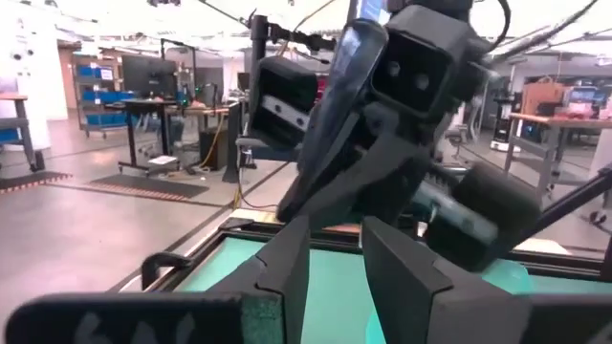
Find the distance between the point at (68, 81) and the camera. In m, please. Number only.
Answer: 4.937
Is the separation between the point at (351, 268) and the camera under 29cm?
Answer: No
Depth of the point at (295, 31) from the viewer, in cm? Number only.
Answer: 102.0
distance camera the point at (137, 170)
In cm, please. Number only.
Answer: 411.1
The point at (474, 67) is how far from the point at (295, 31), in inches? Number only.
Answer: 38.1
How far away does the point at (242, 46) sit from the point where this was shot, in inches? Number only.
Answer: 189.5
